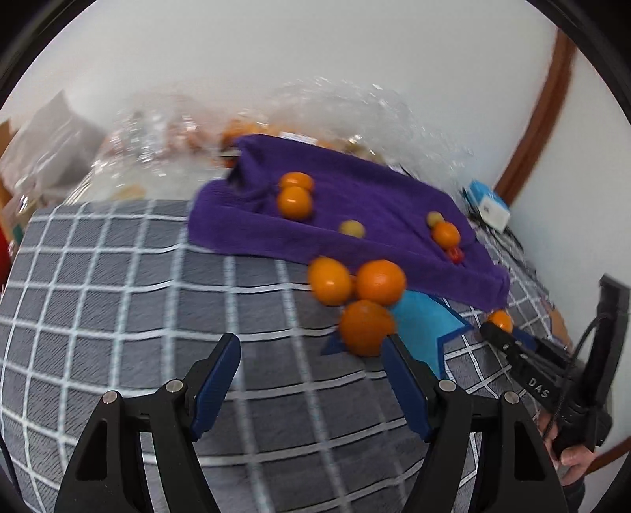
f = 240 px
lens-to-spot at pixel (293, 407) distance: 12.8 cm.
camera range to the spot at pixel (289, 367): 14.5 cm.
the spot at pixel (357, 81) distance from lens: 34.7 cm.
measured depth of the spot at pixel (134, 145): 20.2 cm.
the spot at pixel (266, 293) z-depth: 17.7 cm.
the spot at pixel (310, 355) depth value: 15.4 cm.
